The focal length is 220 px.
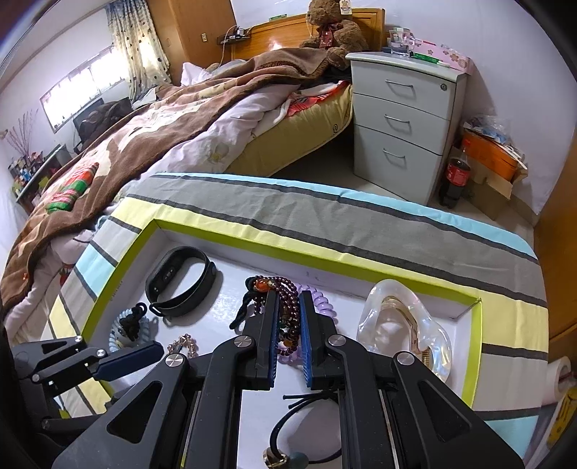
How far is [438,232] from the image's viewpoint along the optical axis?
0.539 feet

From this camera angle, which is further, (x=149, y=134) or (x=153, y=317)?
(x=149, y=134)

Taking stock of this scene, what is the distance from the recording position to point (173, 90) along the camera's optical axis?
130.3cm

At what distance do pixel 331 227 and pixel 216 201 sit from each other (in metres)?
0.131

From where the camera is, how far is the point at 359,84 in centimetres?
62.9

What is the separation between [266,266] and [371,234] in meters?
0.091

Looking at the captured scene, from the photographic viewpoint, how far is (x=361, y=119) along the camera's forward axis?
74.7 centimetres

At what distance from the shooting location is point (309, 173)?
101.6 cm

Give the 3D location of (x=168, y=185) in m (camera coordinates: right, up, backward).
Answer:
(-0.174, 0.084, -0.285)

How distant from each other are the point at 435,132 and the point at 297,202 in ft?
2.226

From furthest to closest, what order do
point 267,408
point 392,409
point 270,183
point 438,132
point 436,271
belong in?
point 438,132 > point 270,183 > point 436,271 > point 267,408 > point 392,409

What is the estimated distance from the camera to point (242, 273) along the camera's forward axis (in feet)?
0.562

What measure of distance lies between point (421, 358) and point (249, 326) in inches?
3.58

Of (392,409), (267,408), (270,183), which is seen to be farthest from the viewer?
(270,183)

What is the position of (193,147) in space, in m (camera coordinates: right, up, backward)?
(-0.231, 0.234, -0.478)

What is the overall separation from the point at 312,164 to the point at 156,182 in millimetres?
877

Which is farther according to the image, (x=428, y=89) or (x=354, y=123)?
(x=354, y=123)

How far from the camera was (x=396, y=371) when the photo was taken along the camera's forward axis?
2.35 inches

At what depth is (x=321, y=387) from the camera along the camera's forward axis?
0.214ft

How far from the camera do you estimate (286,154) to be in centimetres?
70.9

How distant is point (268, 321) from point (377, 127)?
86.6cm

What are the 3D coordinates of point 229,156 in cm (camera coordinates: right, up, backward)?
(-15.2, 22.8, -54.2)
